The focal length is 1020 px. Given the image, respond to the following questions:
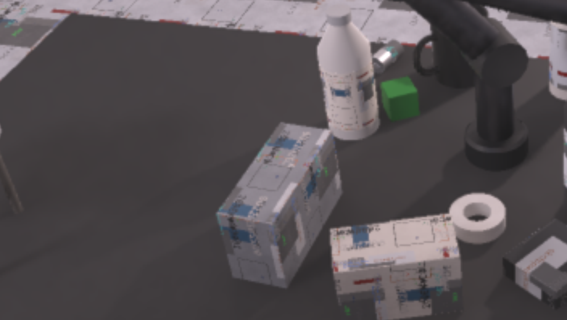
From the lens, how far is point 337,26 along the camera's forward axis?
120.1 cm

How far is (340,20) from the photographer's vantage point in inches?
46.95

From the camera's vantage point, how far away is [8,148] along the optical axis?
4.537ft

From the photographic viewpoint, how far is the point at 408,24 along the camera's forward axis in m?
2.623

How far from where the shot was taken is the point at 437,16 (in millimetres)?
1055

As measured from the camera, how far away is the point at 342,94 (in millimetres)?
1238

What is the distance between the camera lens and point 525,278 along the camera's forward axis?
3.371 ft

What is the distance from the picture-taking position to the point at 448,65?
1.316 metres

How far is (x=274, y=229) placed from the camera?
41.10 inches
